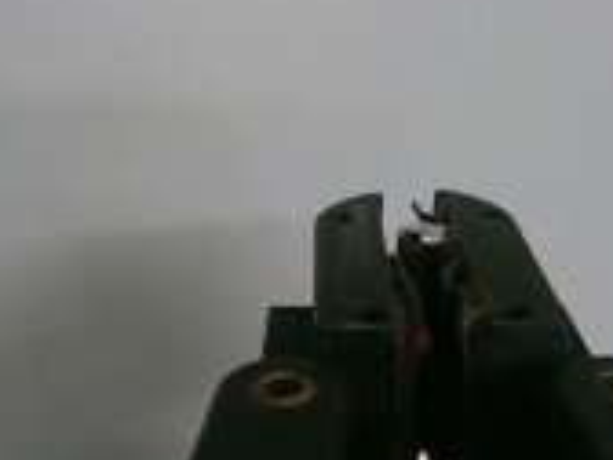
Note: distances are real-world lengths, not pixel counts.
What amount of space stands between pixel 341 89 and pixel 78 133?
0.199ft

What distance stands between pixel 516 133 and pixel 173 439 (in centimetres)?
11.8

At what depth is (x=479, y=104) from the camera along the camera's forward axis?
19.4 centimetres

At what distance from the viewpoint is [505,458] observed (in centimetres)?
7.9

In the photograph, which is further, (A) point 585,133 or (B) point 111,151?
(A) point 585,133

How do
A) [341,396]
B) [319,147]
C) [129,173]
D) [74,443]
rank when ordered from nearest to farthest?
[341,396]
[74,443]
[129,173]
[319,147]

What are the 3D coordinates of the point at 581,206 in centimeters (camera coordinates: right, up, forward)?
(6.8, 0.6, 19.3)

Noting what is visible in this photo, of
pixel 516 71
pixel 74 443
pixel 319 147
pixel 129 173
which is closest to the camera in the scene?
pixel 74 443

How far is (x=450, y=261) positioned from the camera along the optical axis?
9.5cm

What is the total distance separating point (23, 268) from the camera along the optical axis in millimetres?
123

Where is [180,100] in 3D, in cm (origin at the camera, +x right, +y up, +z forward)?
(-2.4, 2.5, 15.2)

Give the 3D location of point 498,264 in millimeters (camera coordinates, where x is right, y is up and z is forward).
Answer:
(22, -4, 89)

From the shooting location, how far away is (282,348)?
0.087 metres

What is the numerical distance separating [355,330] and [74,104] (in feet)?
0.273

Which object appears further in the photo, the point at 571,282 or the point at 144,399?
the point at 571,282

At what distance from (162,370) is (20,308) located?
2.3 cm

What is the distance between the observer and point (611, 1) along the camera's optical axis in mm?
250

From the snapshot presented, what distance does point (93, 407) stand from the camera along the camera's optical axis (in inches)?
4.63

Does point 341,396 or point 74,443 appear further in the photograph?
point 74,443

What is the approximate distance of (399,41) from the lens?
0.191 metres

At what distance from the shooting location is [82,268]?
0.416ft

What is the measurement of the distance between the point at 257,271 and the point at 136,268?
22 millimetres

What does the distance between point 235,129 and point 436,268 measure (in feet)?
0.225
